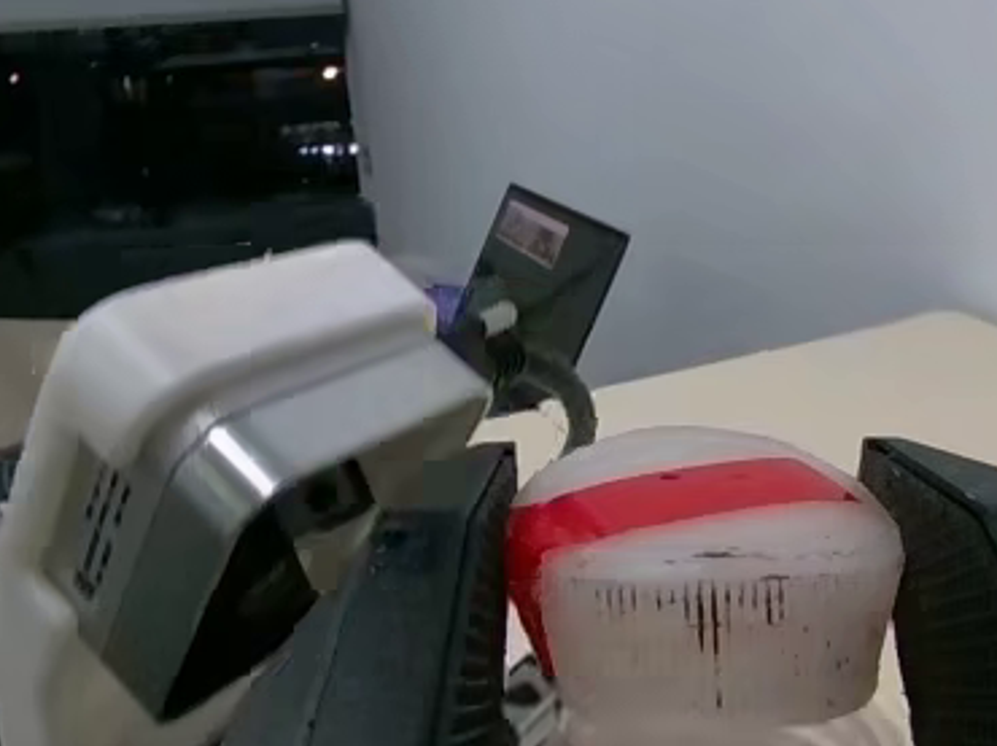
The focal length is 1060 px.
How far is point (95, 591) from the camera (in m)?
0.110
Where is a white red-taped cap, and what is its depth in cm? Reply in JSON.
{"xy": [693, 569], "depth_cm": 8.2}
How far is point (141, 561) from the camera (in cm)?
10.5
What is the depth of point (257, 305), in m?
0.111
